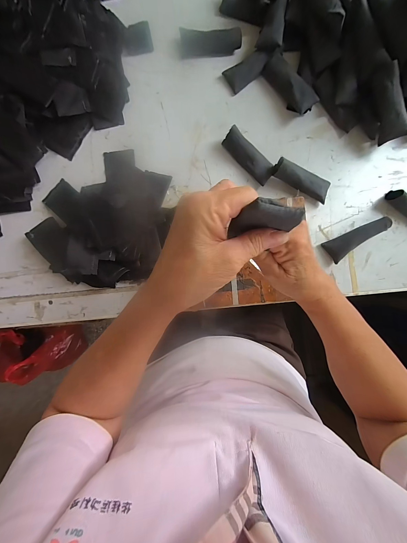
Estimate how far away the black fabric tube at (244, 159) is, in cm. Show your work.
Opposite edges: (226, 134), (269, 178)
Real size ≈ 10.7 cm
Size in pixels = √((269 - 226)² + (178 - 134)²) = 62 px
Focal length ≈ 220 px
Depth = focal length × real size / size in pixels = 220 × 10.7 / 62 = 38.0 cm
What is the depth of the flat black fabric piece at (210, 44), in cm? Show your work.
Opposite edges: (179, 43), (242, 42)
Real size ≈ 11.1 cm
Size in pixels = √((242 - 179)² + (43 - 42)²) = 63 px
Depth = focal length × real size / size in pixels = 220 × 11.1 / 63 = 38.8 cm
